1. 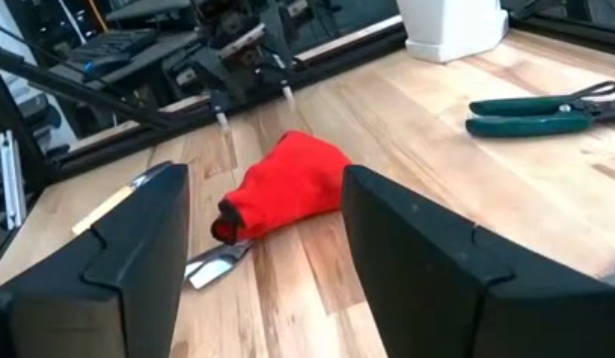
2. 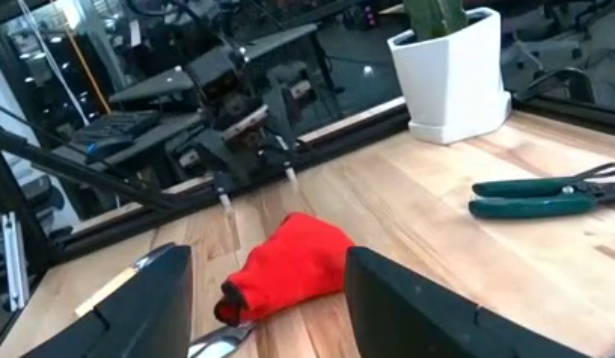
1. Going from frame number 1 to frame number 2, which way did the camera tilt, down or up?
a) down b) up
b
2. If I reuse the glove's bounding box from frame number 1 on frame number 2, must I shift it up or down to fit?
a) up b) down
b
